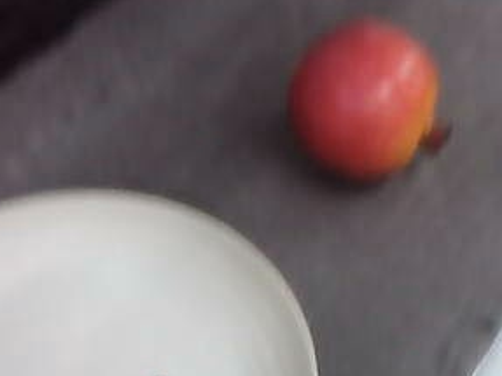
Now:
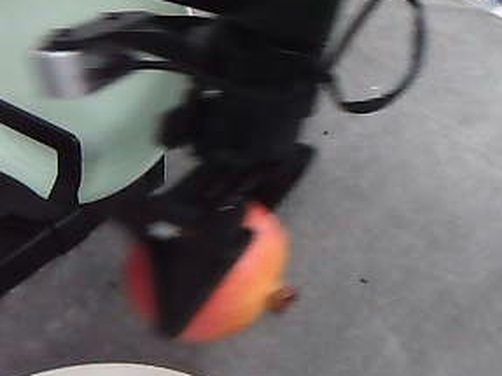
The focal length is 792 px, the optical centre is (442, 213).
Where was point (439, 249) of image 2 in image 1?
[490, 54]
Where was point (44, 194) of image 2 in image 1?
out of view
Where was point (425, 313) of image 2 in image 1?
[469, 136]
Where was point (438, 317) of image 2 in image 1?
[483, 140]
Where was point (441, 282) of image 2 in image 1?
[490, 96]
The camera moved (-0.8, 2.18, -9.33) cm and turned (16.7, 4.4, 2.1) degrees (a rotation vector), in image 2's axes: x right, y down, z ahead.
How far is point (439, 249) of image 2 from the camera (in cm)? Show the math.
Same point in image 1: (490, 54)
Lens distortion: small
Without the rotation = (490, 54) rotated by (-16.7, -4.4, -2.1) degrees = (427, 287)
Disparity in y = 287 - 249 = 38 px
Pixels from centre = 287 - 213 = 74 px
Depth = (focal length * move down - pixels from centre * move ahead) / disparity = (792 * 2.18 - 74 * (-9.33)) / 38 = (1726.56 - (-690.42)) / 38 = 2416.98 / 38 = 63.6 cm
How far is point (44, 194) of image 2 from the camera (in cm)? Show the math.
Same point in image 1: out of view, so can't triangulate
Depth by eye: about 53.7 cm
